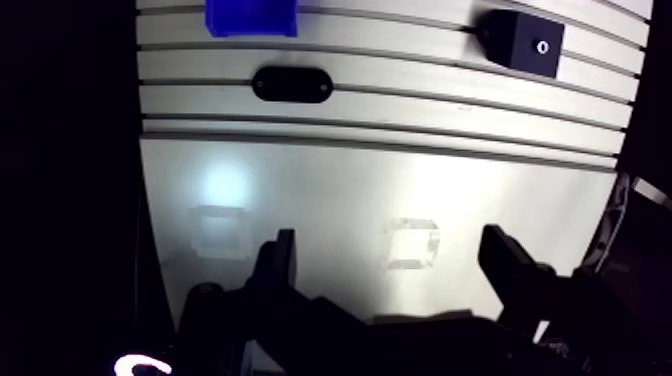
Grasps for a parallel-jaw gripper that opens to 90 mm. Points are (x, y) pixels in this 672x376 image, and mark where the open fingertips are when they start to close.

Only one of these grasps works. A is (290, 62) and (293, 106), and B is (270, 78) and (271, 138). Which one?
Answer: A

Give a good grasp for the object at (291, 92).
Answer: [[291, 60], [293, 108]]

